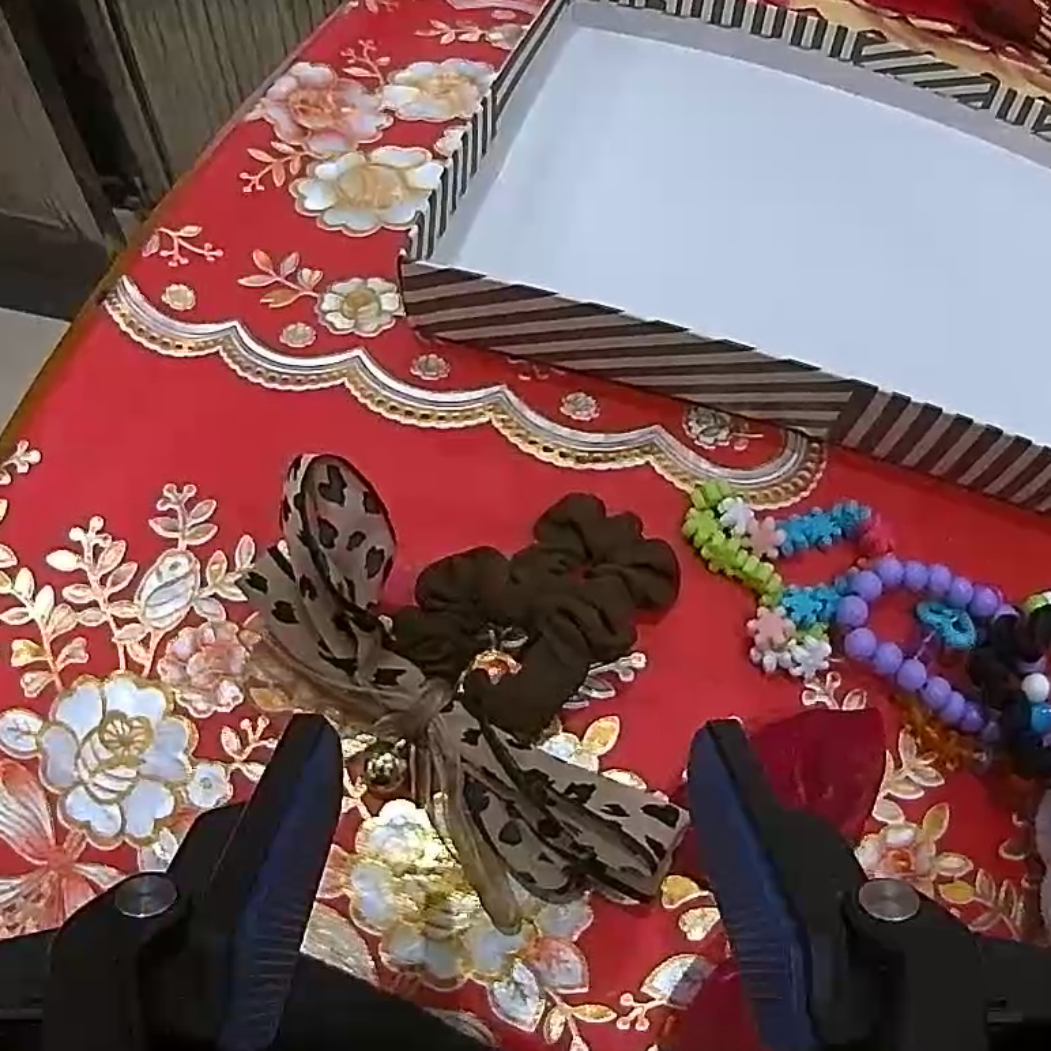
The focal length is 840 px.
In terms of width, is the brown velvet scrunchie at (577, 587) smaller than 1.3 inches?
no
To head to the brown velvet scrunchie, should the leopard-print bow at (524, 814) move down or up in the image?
up
